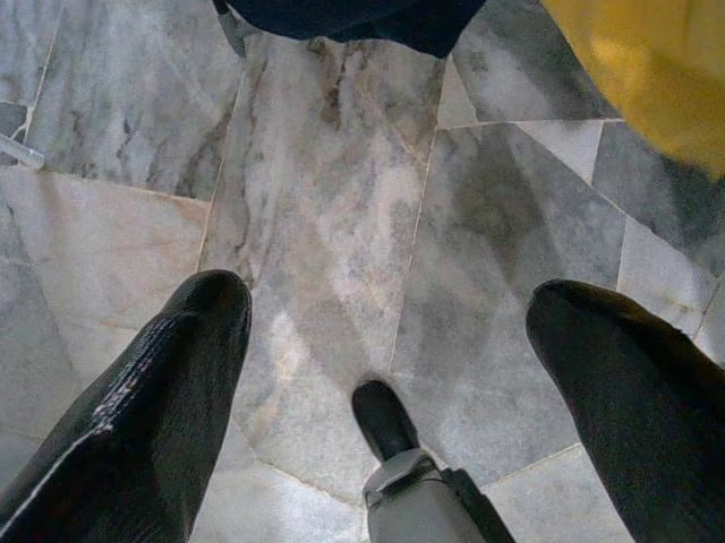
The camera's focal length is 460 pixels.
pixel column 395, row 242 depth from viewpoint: 68 cm
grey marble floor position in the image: column 329, row 225
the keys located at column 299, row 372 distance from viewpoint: no keys visible
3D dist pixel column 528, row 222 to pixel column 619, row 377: 65 cm
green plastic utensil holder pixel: green plastic utensil holder not visible
